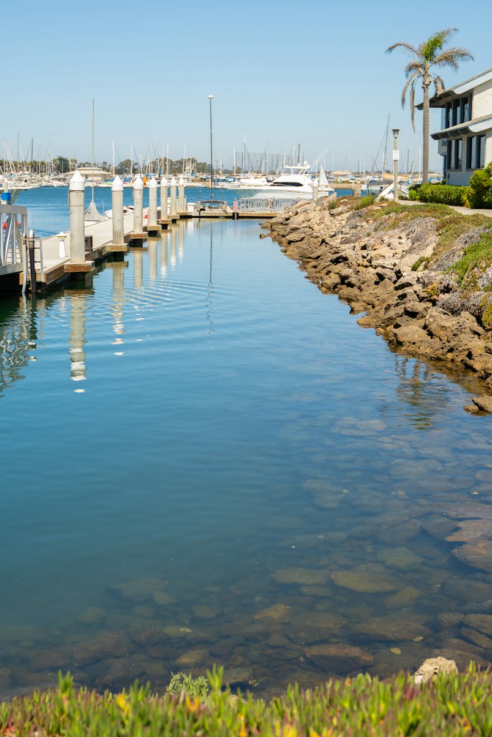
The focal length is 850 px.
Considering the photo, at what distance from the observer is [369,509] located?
32.8 ft

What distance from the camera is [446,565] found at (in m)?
8.62

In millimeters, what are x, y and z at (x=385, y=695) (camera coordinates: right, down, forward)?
(702, 1647, 4367)

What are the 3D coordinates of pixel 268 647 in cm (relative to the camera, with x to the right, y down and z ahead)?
(18, 227, 702)

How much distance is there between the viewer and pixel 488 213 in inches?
1430

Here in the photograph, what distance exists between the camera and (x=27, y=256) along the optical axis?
84.8 feet

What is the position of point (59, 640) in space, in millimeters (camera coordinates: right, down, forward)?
(-1540, 2248, 7086)

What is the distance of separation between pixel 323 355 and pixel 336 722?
15.0 m

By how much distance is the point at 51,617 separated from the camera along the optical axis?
747 centimetres

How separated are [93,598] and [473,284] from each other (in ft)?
50.8

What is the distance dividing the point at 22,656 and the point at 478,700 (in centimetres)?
381

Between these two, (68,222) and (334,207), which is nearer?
(334,207)

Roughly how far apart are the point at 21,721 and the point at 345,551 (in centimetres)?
501

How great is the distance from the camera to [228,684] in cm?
639

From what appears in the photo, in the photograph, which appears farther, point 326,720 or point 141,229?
point 141,229

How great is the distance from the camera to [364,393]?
15429mm

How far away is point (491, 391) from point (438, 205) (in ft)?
73.6

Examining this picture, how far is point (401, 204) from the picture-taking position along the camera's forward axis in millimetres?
46191

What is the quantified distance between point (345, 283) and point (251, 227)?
37281 mm

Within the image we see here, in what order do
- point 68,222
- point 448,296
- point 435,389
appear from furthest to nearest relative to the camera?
point 68,222
point 448,296
point 435,389

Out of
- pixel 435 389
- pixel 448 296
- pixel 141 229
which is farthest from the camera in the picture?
pixel 141 229

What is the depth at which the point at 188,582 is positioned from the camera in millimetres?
8125
